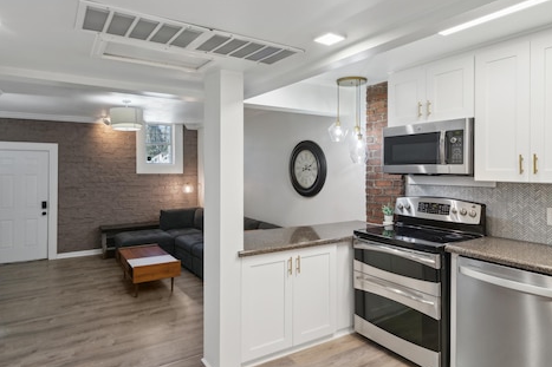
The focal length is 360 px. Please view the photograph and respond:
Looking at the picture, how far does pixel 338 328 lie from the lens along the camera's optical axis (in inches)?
129

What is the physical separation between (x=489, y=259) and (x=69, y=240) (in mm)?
6291

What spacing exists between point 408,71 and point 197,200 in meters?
5.36

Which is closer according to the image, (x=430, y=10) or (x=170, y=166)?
(x=430, y=10)

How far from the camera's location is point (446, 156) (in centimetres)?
282

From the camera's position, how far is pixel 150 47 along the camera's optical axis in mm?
2055

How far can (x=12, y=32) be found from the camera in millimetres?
1895

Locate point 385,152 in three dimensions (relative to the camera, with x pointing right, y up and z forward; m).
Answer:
(0.98, 0.28, 3.28)

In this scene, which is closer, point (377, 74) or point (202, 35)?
point (202, 35)

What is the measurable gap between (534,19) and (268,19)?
1.62m

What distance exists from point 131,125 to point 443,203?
3.83 metres

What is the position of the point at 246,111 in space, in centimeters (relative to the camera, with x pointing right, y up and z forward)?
(-51, 123, 607)

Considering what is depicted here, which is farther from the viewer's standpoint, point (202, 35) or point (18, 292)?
point (18, 292)

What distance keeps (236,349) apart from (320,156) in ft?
8.52

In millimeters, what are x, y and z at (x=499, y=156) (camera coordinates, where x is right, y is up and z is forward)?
(1545, 192, 2559)

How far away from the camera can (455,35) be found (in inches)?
95.0

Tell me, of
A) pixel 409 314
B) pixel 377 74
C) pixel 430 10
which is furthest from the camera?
pixel 377 74

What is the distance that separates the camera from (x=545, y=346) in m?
2.13

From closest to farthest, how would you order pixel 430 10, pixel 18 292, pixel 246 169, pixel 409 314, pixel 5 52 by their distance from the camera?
pixel 430 10 < pixel 5 52 < pixel 409 314 < pixel 18 292 < pixel 246 169

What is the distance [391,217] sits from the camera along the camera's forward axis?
354 cm

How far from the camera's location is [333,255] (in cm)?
317

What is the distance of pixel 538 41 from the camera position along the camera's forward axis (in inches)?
91.1

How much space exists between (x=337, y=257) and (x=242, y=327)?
1004 millimetres
